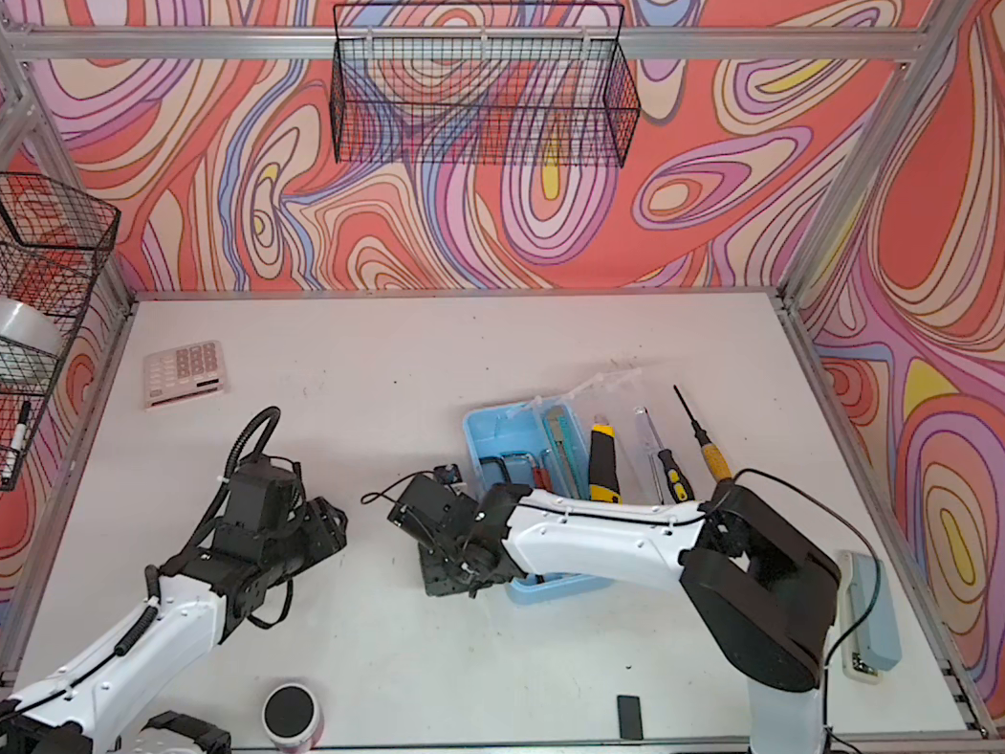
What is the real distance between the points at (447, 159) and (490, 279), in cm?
24.8
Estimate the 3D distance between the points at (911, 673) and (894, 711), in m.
0.05
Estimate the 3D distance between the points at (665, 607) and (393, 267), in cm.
69.8
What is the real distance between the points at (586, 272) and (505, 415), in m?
0.39
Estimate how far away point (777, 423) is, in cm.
107.3
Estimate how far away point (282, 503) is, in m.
0.70
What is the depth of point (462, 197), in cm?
114.7
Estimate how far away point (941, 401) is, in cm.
93.6
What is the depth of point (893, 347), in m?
1.02
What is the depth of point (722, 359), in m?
1.16
